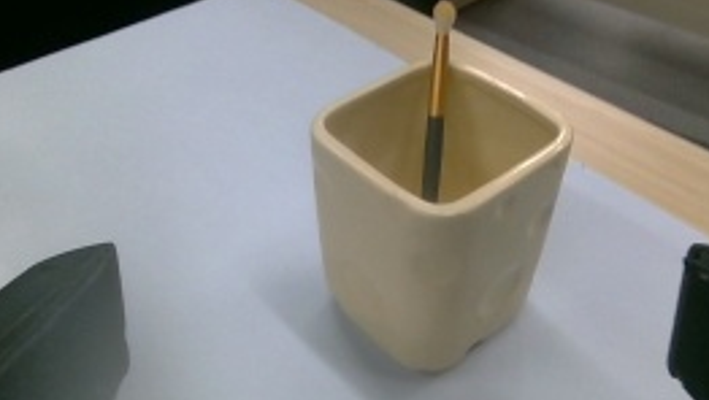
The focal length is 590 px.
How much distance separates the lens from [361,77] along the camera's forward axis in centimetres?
46.4

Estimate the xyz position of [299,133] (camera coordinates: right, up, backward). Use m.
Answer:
(-0.039, 0.046, -0.415)

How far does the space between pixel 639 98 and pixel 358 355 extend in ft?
5.101

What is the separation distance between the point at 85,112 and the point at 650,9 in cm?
135.9

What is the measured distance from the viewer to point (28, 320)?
0.201ft

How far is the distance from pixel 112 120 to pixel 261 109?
110 millimetres

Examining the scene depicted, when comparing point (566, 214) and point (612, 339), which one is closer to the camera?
point (612, 339)

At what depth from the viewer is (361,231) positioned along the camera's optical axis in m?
0.234

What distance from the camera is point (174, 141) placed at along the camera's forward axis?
412 millimetres

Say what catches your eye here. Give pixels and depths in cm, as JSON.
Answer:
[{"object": "cup", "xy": [428, 282], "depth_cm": 22.2}]

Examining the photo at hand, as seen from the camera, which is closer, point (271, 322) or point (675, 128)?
point (271, 322)

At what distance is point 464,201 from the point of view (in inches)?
7.90

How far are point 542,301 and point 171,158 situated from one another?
0.835 ft

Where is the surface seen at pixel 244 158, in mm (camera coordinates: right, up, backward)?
(-74, 28, -397)

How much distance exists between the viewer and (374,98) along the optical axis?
254 millimetres

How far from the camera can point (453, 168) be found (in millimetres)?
288

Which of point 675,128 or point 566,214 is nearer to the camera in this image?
point 566,214

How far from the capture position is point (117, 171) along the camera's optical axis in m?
0.390
